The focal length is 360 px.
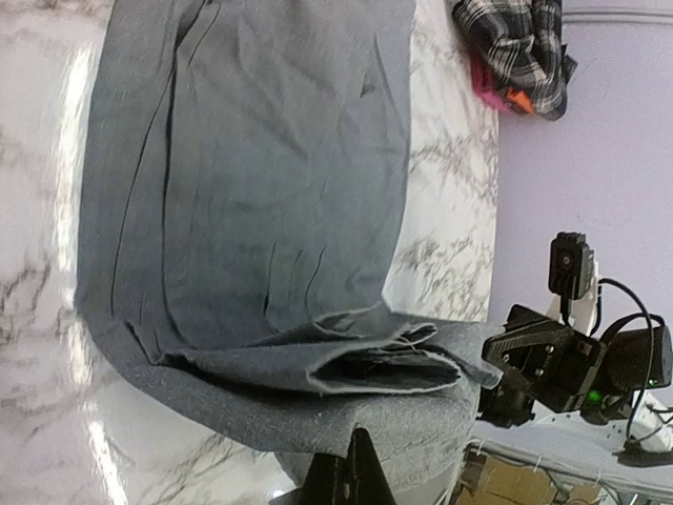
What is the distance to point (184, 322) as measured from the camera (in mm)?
181

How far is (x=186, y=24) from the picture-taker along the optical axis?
0.504ft

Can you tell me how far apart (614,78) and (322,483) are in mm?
850

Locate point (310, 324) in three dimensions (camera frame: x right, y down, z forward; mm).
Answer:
(-22, 43, 234)

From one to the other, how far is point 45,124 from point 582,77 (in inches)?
33.71

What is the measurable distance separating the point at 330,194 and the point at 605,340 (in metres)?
0.294

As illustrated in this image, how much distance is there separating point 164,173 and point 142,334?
84 mm

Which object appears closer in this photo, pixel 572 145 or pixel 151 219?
pixel 151 219

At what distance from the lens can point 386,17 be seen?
29.5 cm

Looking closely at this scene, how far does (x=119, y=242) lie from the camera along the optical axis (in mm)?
149

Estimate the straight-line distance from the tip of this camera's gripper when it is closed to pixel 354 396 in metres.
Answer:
0.016

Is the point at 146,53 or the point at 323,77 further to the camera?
the point at 323,77

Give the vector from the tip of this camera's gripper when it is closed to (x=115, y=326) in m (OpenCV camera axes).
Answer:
(-0.114, -0.020, 0.056)

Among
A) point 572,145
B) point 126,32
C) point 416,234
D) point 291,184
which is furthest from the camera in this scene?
point 572,145

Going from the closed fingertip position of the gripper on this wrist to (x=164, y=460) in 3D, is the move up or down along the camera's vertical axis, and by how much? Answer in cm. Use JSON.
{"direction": "down", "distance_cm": 6.9}

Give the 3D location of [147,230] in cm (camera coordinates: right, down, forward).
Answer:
(-9.9, -1.5, 16.1)

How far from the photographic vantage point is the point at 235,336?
20.6 centimetres

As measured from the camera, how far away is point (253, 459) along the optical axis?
234 mm

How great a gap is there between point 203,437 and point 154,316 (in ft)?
0.296

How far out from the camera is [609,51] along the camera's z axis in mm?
520

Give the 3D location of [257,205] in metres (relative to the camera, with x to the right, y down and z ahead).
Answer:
(-0.053, -0.033, 0.212)

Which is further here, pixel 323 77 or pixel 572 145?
pixel 572 145

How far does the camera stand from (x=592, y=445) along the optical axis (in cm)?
59.5

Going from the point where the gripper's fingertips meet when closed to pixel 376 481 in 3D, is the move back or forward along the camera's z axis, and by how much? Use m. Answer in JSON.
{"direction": "back", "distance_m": 0.028}

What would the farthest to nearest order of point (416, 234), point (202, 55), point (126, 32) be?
point (416, 234)
point (202, 55)
point (126, 32)

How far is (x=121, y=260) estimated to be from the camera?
0.150 meters

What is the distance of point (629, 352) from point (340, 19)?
0.387m
